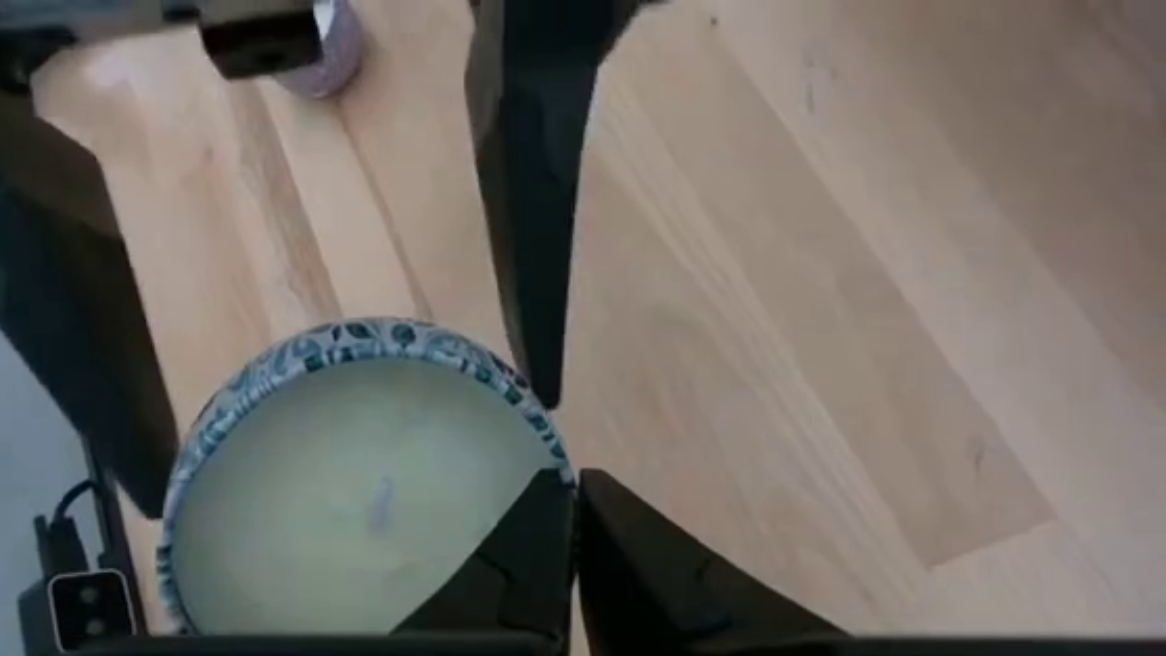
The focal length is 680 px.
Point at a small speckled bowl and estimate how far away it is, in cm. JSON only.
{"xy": [375, 385], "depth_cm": 10.2}
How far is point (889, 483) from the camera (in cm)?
26.0
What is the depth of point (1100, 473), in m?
0.236
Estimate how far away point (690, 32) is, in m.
0.325
